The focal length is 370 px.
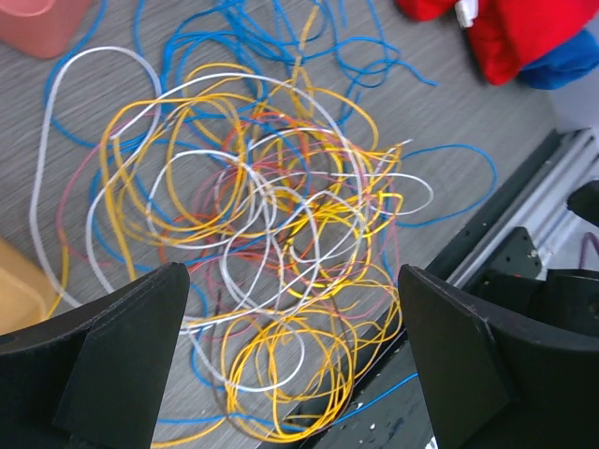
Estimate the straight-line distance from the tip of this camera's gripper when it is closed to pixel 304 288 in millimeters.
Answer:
164

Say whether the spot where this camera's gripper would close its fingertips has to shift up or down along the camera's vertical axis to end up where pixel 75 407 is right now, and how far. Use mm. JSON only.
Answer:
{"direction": "down", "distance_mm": 18}

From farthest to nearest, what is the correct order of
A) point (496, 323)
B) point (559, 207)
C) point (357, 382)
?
point (559, 207), point (357, 382), point (496, 323)

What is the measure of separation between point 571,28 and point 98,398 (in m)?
0.481

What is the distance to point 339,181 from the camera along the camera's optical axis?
1.065 feet

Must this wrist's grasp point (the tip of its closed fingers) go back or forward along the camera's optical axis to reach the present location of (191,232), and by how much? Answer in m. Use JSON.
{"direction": "forward", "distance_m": 0.119}

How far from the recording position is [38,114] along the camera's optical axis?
0.226 meters

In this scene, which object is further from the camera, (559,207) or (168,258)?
(559,207)

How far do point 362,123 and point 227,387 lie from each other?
0.252 meters

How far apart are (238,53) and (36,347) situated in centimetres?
26.6

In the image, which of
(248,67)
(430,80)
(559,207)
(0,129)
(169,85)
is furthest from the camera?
(559,207)

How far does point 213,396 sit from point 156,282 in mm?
198

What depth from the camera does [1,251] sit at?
196 millimetres

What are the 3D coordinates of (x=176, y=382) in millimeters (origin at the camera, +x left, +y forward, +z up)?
(91, 267, -114)

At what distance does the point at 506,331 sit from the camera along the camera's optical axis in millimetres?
77

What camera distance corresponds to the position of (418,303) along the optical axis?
0.406 ft

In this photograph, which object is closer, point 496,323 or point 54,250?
point 496,323

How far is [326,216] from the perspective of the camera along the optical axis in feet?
1.017

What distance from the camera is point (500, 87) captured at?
1.407ft

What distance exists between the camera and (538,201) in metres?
0.466

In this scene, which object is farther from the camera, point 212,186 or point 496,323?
point 212,186

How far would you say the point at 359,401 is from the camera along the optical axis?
342mm

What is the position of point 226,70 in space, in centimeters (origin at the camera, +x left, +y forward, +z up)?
(5.6, 28.0, 11.9)

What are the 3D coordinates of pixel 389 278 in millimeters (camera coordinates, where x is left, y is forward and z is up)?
(-87, 356, -50)

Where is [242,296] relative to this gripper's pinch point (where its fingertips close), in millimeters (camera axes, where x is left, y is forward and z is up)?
(40, 130, -35)

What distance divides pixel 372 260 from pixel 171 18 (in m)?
0.256

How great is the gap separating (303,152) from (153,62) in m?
0.129
